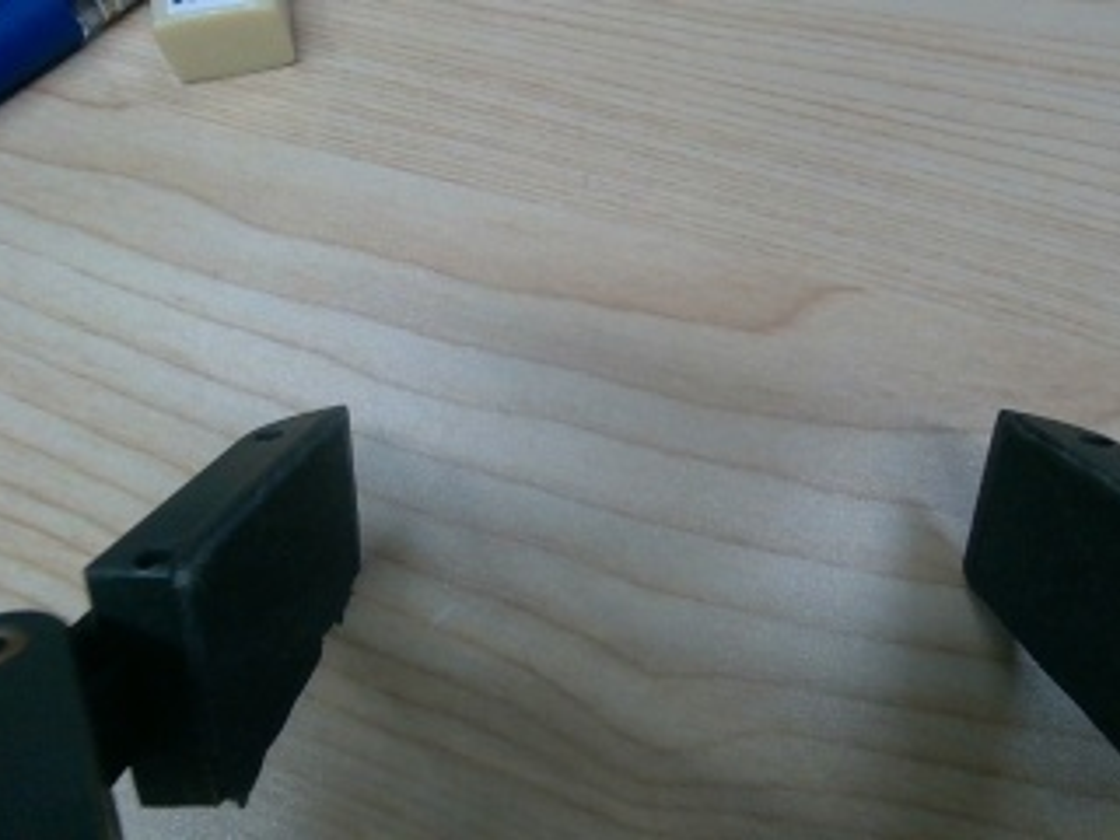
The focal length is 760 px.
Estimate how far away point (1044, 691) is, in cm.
9.4
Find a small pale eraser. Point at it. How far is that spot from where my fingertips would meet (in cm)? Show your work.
Where the fingertips would meet: at (647, 463), depth ≈ 11.2 cm
Small pale eraser: at (225, 40), depth ≈ 13.9 cm
Forward = object depth − fingertip depth = 13.9 − 11.2 = 2.7 cm
Right of the fingertips ≈ -7.5 cm
Down from the fingertips ≈ -7.6 cm
Straight-line distance = √(forward² + right² + down²) = √(2.7² + (-7.5)² + (-7.6)²) = 11.0 cm
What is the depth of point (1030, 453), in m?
0.08
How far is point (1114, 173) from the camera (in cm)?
13.3
